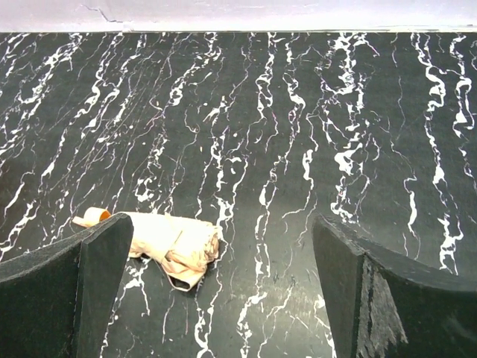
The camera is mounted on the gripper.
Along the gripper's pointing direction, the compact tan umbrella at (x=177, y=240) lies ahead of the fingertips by 0.116 m.
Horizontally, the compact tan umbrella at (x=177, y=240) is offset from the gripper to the left.
